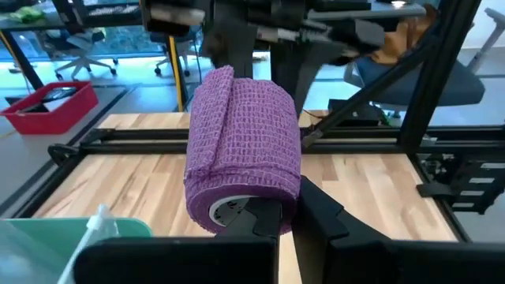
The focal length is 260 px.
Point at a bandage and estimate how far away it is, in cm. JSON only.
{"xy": [245, 150], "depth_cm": 8.6}
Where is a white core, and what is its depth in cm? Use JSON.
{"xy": [226, 211], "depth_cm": 9.2}
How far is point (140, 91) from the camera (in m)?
2.597
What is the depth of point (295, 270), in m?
0.364
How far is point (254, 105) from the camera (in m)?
0.096
